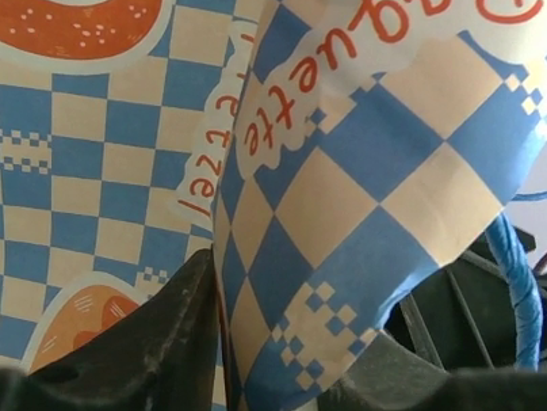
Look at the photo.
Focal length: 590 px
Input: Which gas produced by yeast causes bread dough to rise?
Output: Carbon dioxide
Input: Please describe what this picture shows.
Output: A close-up view shows blue and cream chequered paper bags or wrapping printed with illustrations of baked goods and red lettering, with dark gripper parts at the lower edge and a twisted blue handle or cord at the right.
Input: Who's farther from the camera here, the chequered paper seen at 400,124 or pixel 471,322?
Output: pixel 471,322
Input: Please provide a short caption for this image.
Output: Chequered bakery-themed paper seen up close
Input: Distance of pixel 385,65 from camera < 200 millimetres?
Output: Yes.
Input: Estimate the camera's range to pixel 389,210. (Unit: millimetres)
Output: 79
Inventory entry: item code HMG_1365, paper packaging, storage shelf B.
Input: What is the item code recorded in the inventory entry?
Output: The item code recorded is HMG_1365.
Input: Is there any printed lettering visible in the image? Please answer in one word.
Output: Yes
